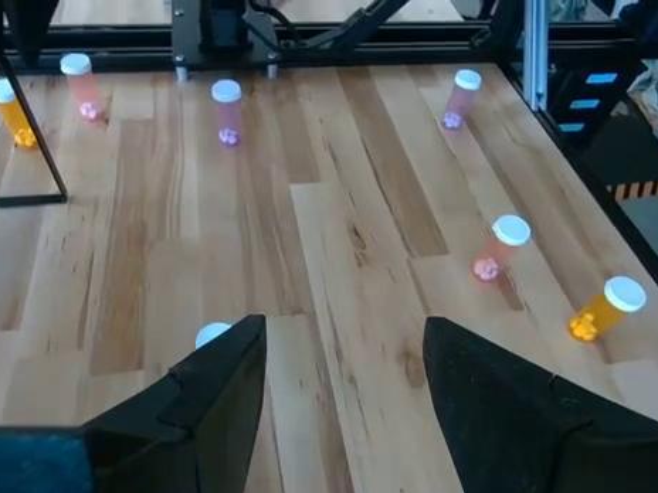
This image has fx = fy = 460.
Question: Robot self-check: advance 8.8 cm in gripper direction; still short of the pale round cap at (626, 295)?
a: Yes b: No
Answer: a: Yes

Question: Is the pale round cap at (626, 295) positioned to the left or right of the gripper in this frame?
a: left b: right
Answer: b: right

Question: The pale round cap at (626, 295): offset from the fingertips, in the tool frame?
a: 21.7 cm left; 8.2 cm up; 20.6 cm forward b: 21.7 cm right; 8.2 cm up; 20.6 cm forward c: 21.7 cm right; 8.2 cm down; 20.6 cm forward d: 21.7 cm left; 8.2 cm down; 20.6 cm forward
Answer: c: 21.7 cm right; 8.2 cm down; 20.6 cm forward

